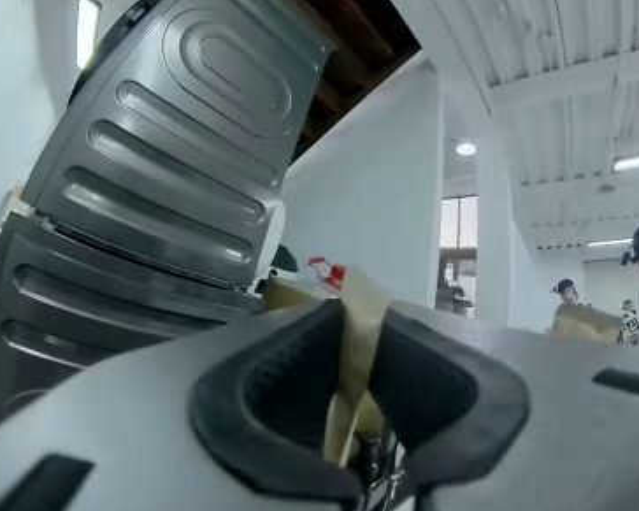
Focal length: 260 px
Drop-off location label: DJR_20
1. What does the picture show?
A black two-fingered gripper holds a strip of tan material in a bright white room, with a large ribbed grey metal object on the left and people in the background.
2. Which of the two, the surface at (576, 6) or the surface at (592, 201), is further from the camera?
The surface at (592, 201).
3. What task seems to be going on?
Gripping a tan strip
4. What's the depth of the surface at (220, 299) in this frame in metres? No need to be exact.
0.56 meters.
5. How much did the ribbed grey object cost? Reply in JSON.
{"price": null, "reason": "can't tell from the photo"}
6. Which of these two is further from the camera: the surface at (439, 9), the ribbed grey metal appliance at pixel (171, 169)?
The surface at (439, 9).
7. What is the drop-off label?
DJR_20
